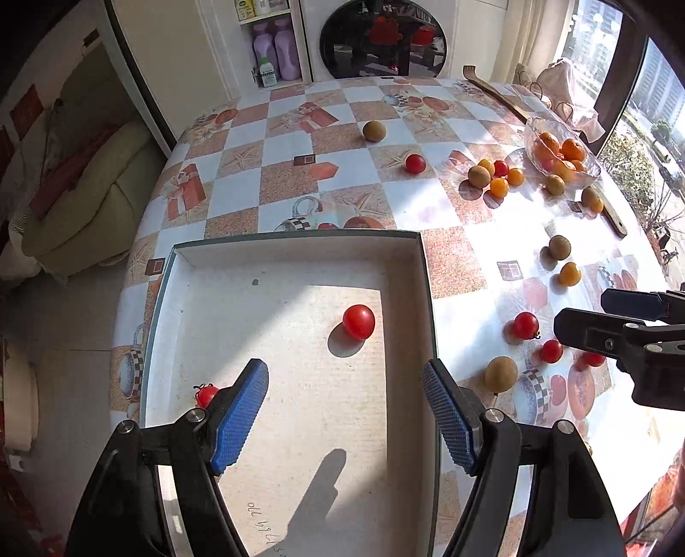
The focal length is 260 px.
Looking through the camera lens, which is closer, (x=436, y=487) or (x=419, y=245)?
(x=436, y=487)

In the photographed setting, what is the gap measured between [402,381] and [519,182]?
10.26 inches

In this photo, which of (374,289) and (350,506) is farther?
(374,289)

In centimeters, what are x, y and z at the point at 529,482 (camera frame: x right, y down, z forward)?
(14.9, 15.3, 13.2)

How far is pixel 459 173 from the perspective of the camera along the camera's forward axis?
257 millimetres

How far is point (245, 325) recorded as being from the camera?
20.0cm

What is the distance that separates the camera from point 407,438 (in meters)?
0.16

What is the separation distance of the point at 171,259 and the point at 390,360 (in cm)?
20.0

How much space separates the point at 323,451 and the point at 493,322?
162 mm

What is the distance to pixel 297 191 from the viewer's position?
0.26 m

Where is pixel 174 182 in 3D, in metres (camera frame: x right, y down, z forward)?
(-0.230, -0.149, 0.281)

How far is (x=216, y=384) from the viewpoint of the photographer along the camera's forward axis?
0.594 feet

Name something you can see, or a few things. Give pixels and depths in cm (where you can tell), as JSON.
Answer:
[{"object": "shallow white box", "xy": [206, 274], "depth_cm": 22.3}, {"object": "sofa", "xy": [86, 206]}]

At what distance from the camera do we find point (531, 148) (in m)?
0.24

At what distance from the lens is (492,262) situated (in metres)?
0.21

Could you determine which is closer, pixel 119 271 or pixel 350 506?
pixel 350 506

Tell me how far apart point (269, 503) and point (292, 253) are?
198 mm

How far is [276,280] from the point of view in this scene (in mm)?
214
